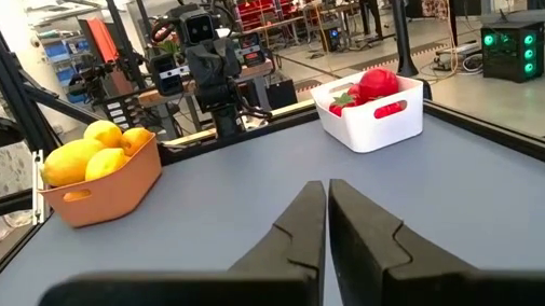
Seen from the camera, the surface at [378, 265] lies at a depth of 6.1 cm.
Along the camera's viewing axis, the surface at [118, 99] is 259.7 cm out.
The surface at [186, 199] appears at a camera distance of 55.0 cm.
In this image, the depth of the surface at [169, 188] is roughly 60.5 cm.
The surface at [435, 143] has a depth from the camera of 50.4 cm.
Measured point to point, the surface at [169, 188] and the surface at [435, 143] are 43.0 cm apart.
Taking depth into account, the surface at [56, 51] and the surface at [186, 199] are 420.6 cm apart.
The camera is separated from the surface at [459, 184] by 39.9 cm.
